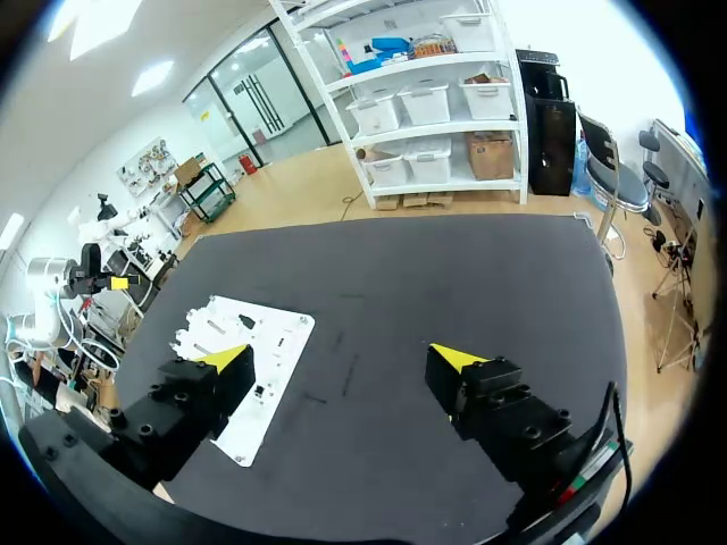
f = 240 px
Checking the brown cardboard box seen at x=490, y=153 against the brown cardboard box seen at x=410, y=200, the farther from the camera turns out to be the brown cardboard box seen at x=410, y=200.
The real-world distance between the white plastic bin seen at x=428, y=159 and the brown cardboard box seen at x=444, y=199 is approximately 29 cm.
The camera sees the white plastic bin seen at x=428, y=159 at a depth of 126 cm.
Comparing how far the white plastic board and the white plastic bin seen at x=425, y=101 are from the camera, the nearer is the white plastic board.
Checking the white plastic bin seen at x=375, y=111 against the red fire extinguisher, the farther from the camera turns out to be the red fire extinguisher.
